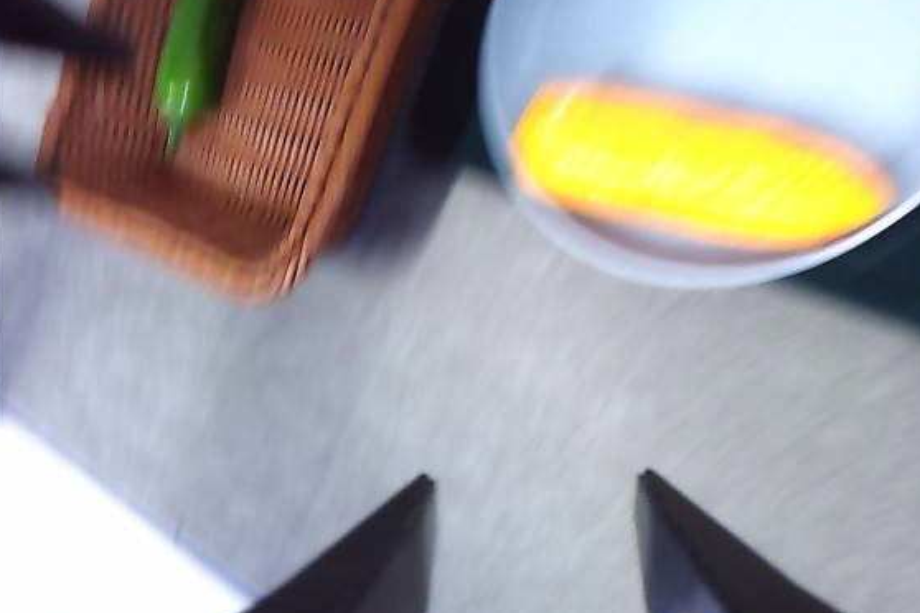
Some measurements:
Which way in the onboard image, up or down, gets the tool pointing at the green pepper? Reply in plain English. Camera frame says up.
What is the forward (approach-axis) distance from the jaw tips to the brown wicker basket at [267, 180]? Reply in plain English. About 11.2 inches, forward only.
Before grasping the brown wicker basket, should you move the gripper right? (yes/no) No
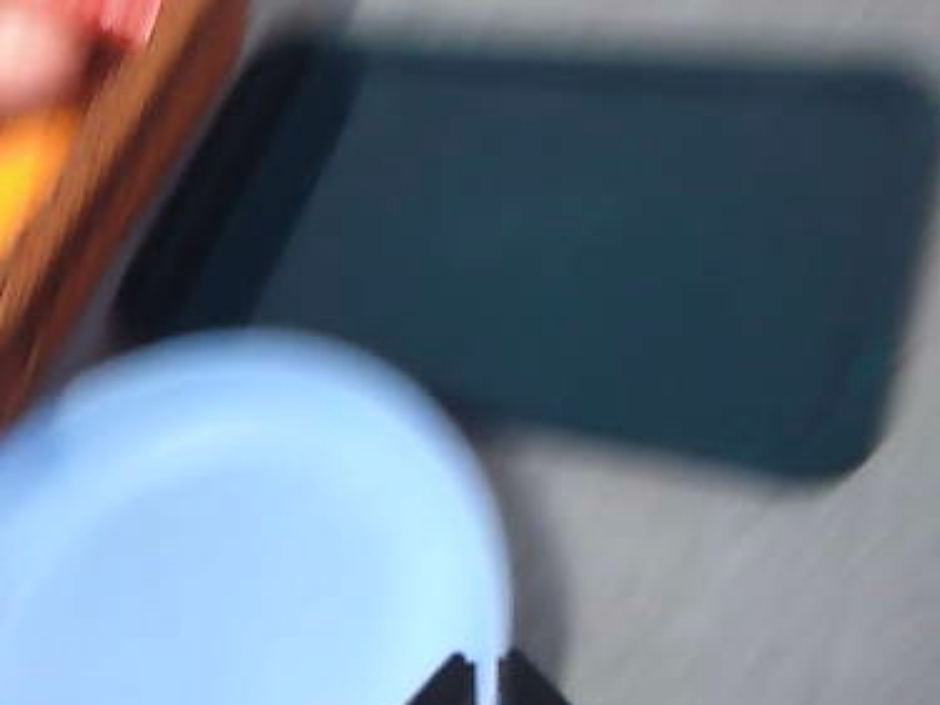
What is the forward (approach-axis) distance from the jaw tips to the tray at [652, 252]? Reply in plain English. About 10.3 inches, forward only.
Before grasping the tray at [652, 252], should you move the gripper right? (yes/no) Yes
